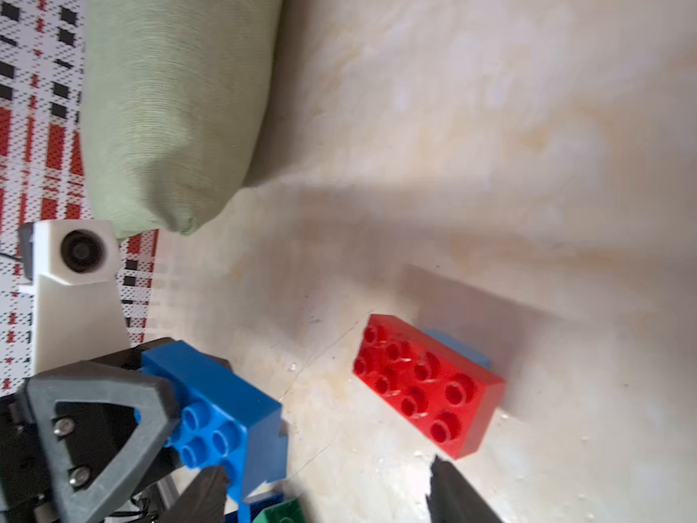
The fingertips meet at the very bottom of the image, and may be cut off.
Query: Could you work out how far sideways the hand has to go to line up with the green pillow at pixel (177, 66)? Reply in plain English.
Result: Roughly 10.0 cm left for the green pillow.
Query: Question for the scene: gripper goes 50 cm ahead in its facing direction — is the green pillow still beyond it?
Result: No
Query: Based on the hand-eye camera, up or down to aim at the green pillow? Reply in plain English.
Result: Move the hand up.
